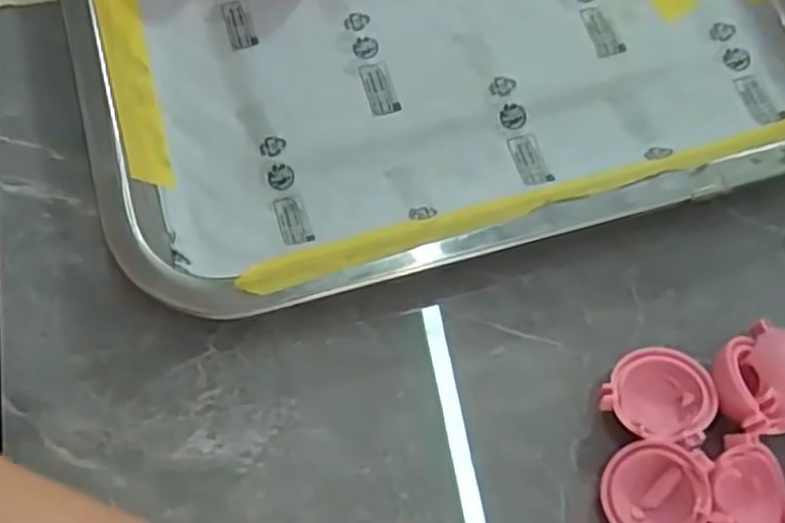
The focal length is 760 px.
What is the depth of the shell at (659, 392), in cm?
23.2
